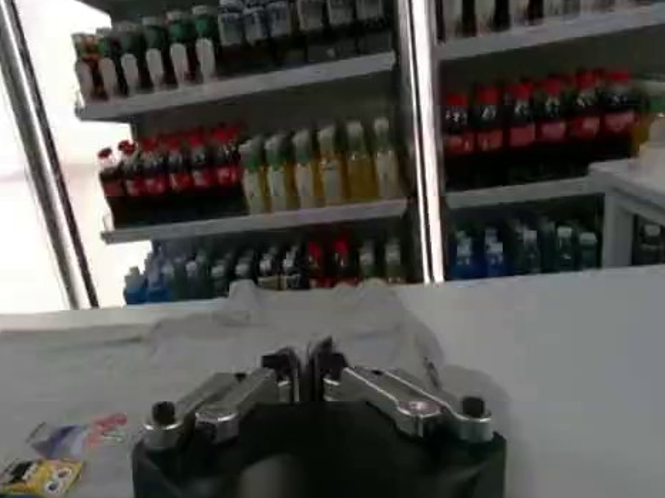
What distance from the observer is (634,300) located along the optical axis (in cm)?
42.9

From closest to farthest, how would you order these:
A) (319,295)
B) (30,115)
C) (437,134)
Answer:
(319,295) < (437,134) < (30,115)

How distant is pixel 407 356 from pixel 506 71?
1.259 meters

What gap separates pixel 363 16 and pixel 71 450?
115.3 centimetres

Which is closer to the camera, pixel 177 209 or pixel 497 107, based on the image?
pixel 497 107

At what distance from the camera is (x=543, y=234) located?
124.0 centimetres

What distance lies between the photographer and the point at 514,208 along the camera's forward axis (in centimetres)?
140.2

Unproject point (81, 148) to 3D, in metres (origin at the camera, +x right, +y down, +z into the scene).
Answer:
(-1.088, -0.435, 1.961)

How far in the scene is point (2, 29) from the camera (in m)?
1.832

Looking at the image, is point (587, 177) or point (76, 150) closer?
point (587, 177)

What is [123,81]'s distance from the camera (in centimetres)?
128.5

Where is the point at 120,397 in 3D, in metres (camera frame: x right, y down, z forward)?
(-0.172, 0.120, 0.364)

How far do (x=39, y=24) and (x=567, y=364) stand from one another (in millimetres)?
2252

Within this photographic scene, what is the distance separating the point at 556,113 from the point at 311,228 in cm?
71.8

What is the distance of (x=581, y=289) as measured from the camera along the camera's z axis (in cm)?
46.1

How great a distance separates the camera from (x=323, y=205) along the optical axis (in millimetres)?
1278

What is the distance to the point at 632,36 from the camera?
1.385 meters

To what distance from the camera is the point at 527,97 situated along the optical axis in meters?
1.176

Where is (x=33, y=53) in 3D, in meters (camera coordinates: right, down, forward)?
(-1.250, -0.818, 1.875)

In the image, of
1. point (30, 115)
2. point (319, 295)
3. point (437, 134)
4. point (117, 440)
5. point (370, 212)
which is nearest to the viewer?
point (117, 440)

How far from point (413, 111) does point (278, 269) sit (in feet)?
1.840

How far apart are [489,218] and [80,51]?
1254mm

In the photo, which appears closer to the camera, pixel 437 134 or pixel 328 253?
pixel 437 134
